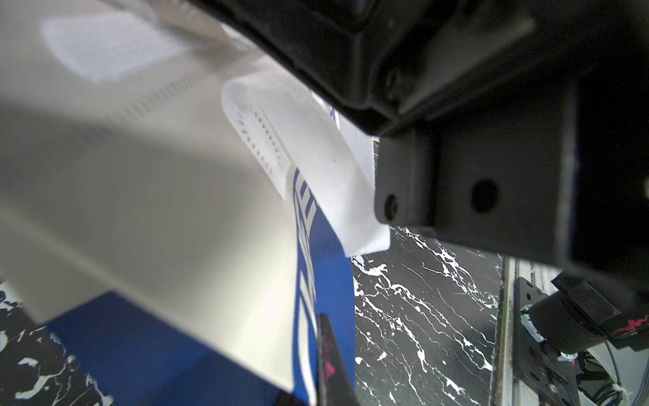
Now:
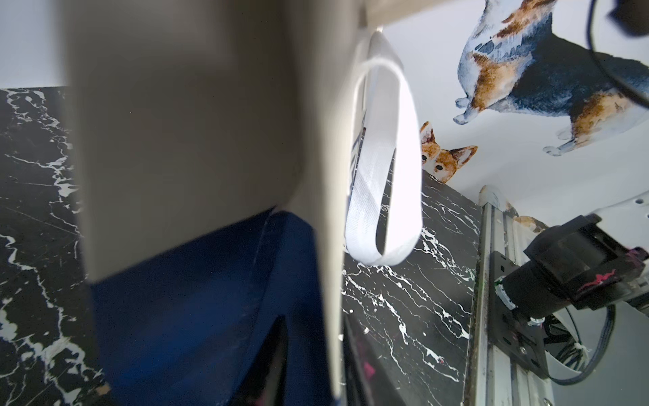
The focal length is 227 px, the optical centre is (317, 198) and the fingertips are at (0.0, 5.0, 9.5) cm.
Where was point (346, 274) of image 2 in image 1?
[363, 293]
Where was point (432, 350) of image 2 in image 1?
[453, 380]
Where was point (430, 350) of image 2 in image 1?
[450, 380]
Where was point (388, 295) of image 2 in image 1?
[406, 319]
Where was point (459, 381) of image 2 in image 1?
out of view
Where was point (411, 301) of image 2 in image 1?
[430, 327]
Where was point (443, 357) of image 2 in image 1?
[464, 389]
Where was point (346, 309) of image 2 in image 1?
[363, 329]
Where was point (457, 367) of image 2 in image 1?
[480, 401]
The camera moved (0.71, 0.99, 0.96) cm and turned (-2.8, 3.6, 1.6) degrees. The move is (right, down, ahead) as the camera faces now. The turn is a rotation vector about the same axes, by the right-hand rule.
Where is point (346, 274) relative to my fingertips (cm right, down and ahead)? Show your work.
Match in image 1: (363, 293)
Lens distortion: small
With the camera's turn undone = (363, 293) rotated by (2.8, -3.6, -1.6) degrees = (350, 278)
Parallax in x = 350 - 346 = 4 px, too small to triangulate
Estimated depth ≈ 30.0 cm
Right of the camera ≈ 3.9 cm
Down from the camera ≈ 9.4 cm
Offset = (right, down, depth) - fingertips = (3.9, 9.4, 30.0) - (0.0, 5.0, 9.5) = (3.9, 4.4, 20.5) cm
Between the fingers? no
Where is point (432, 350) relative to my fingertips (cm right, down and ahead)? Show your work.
Match in image 1: (453, 380)
Lens distortion: small
With the camera's turn undone = (453, 380) rotated by (2.8, -3.6, -1.6) degrees = (434, 353)
Parallax in y = 353 - 350 = 3 px, too small to triangulate
Estimated depth ≈ 26.7 cm
Right of the camera ≈ 13.6 cm
Down from the camera ≈ 16.8 cm
Offset = (right, down, depth) - fingertips = (13.6, 16.8, 26.7) - (0.0, 5.0, 9.5) = (13.6, 11.8, 17.2) cm
Between the fingers? no
